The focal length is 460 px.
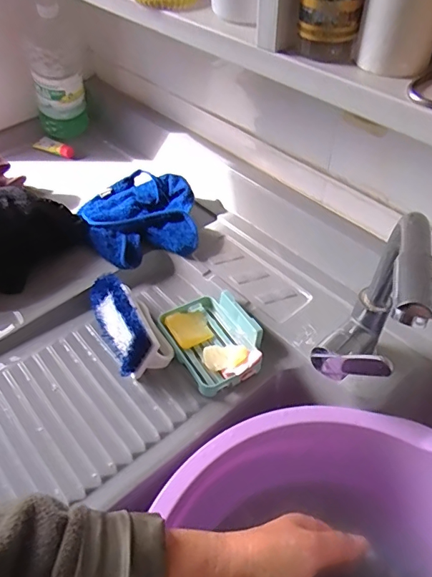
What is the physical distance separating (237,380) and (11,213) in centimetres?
39.6

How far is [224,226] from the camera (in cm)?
78.4

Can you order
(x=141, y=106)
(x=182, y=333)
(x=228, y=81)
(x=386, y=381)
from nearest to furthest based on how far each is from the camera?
(x=386, y=381) → (x=182, y=333) → (x=141, y=106) → (x=228, y=81)

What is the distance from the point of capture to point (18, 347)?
626 mm

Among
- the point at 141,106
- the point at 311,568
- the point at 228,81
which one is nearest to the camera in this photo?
the point at 311,568

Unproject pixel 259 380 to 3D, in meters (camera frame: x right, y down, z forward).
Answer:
(0.057, 0.121, 0.607)

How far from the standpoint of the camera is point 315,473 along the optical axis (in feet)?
2.072

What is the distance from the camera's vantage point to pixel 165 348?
59.5 centimetres

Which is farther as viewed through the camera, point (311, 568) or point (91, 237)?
point (91, 237)

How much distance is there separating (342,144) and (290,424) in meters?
0.379

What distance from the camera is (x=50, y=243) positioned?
0.716 m

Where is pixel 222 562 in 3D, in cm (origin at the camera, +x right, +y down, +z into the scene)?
(0.5, 19.9, 33.7)

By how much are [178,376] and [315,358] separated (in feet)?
0.598

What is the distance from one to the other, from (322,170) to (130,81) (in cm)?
67.7

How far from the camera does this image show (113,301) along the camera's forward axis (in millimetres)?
603

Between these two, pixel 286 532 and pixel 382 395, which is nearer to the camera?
pixel 286 532

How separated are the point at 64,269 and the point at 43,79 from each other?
1.314 feet

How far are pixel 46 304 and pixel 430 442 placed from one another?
1.734ft

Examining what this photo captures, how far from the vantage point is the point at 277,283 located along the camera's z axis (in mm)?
692

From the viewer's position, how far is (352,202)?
2.209ft

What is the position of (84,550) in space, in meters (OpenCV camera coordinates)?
(-0.086, 0.171, 0.304)

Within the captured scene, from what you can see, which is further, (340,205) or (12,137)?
(12,137)

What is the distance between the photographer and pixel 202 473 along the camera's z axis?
51.0cm
